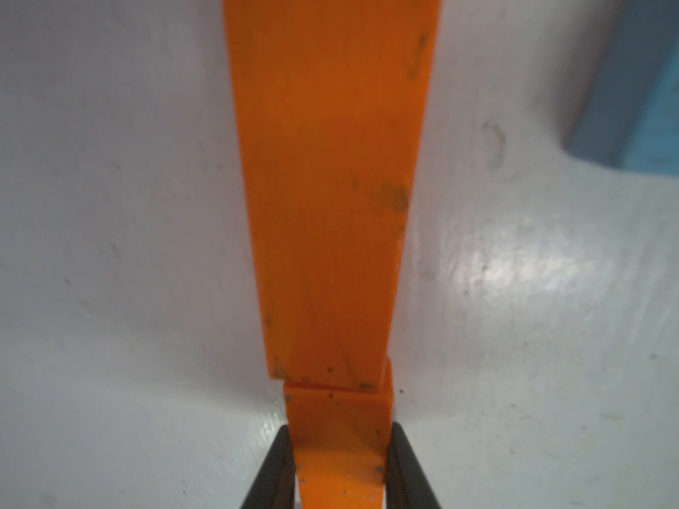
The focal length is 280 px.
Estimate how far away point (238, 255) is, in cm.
7.1
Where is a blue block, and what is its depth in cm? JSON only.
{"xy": [650, 110], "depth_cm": 4.1}
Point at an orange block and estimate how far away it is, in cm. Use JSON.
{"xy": [340, 449], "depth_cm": 7.8}
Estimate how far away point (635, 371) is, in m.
0.072
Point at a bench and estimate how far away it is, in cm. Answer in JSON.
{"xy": [68, 264], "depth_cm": 7.8}
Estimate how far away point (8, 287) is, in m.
0.085
